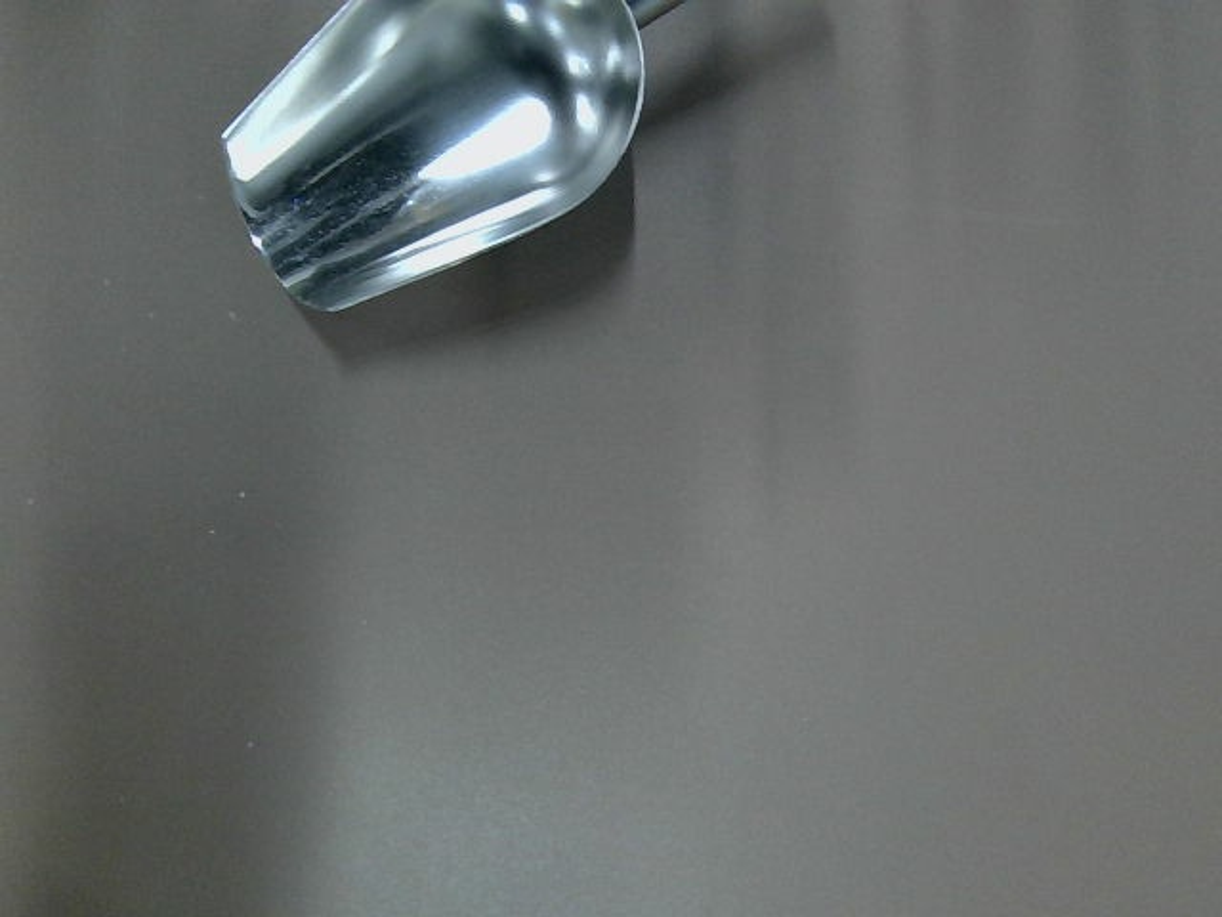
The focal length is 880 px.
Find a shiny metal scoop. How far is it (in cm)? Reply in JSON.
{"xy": [430, 128], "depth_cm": 29.3}
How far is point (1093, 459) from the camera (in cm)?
34.5
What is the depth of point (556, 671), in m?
0.32
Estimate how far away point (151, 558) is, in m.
0.31
